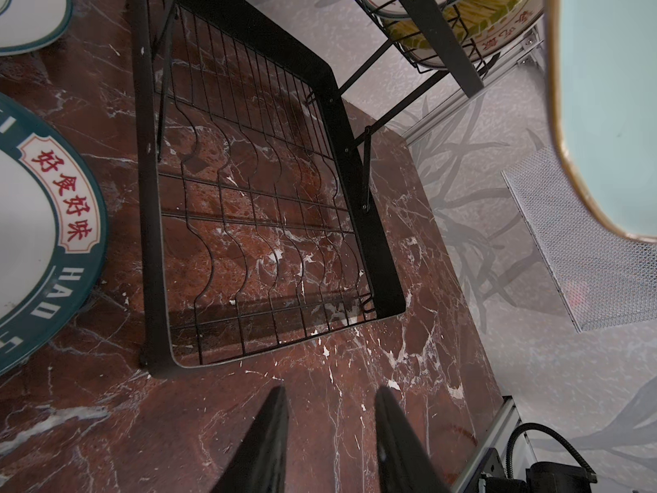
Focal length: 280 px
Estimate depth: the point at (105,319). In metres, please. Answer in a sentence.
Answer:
The point at (105,319) appears at a camera distance of 0.208 metres.
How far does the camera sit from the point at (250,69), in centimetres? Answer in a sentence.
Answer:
From where the picture was taken, the point at (250,69) is about 43.6 centimetres away.
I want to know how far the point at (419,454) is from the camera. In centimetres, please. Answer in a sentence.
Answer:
From the viewpoint of this photo, the point at (419,454) is 6.6 centimetres away.
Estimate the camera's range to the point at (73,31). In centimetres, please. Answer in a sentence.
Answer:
The camera is separated from the point at (73,31) by 26.8 centimetres.
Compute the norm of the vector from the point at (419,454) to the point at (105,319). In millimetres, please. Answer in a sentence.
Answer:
The actual distance between the point at (419,454) and the point at (105,319) is close to 234 millimetres.
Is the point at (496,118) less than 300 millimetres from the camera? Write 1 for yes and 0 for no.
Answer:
0
